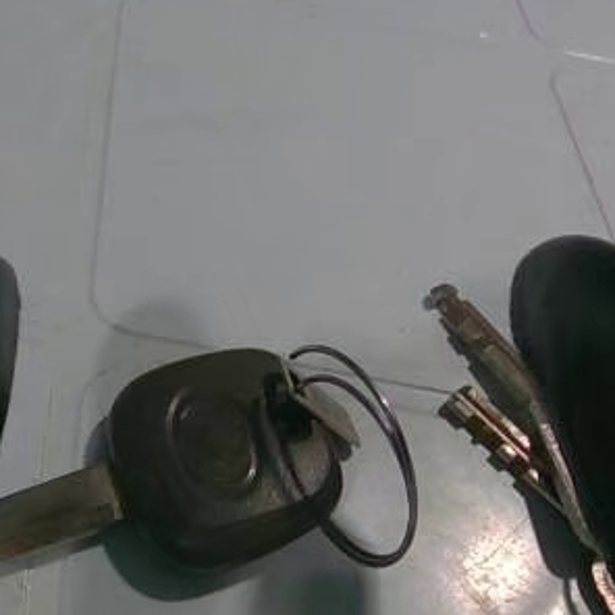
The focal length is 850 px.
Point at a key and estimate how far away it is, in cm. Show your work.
Pixel: (221, 464)
Edges: (165, 554), (172, 365)
Apparent span = sqrt((172 - 165)**2 + (554 - 365)**2) = 189 px
Actual span ~ 2.9 cm
Depth = focal length * actual span / apparent span = 850 * 2.9 / 189 = 13.0 cm
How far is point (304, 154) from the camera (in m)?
0.19
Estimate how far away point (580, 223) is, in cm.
19.1
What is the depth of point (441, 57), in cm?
22.5
